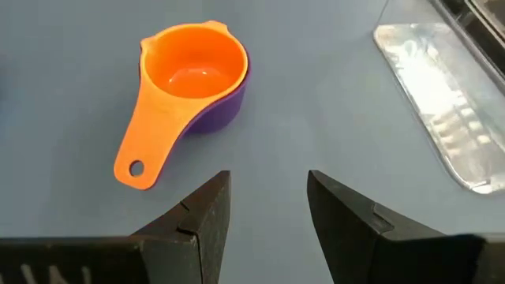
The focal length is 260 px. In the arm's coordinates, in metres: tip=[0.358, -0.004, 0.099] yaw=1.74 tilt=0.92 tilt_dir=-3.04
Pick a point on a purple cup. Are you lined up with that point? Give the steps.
Purple cup: pixel (225, 106)
Going straight down, the gripper lands at: (255, 238)
Gap right in the image ~ -0.028 m
Gap up in the image ~ 0.092 m
Image right, in the arm's axes = (cos(yaw), sin(yaw)) = (cos(1.74), sin(1.74)) = (-0.168, 0.986)
Image up, in the arm's axes = (-sin(yaw), cos(yaw)) = (-0.986, -0.168)
Move = gap right * image right + gap up * image up = -0.028 * (-0.168, 0.986) + 0.092 * (-0.986, -0.168) = (-0.086, -0.043) m
Target = tip + move = (0.358, -0.004) + (-0.086, -0.043) = (0.272, -0.047) m
Length of the move = sqrt((-0.086)**2 + (-0.043)**2) = 0.096 m
Lined up (within 0.02 m)? 0.096 >= 0.02, so no
